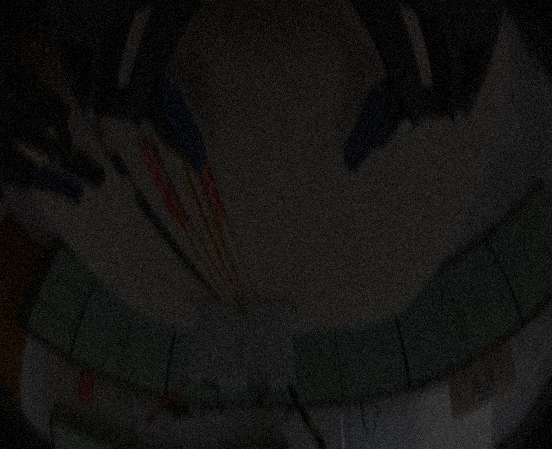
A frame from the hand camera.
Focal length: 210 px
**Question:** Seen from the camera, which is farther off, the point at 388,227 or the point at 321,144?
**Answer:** The point at 388,227.

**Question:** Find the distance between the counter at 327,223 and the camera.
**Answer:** 18.1 cm.

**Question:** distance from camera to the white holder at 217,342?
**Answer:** 24.3 cm.

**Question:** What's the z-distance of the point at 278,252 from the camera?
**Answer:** 20.7 cm.

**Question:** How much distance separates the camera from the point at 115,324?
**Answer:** 101.7 cm.

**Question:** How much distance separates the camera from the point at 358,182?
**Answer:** 15.1 cm.

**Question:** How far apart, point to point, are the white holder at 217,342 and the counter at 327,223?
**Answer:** 20.9 cm.

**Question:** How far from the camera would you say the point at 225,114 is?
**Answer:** 11.5 cm.

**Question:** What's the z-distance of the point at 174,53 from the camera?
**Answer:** 8.3 cm.

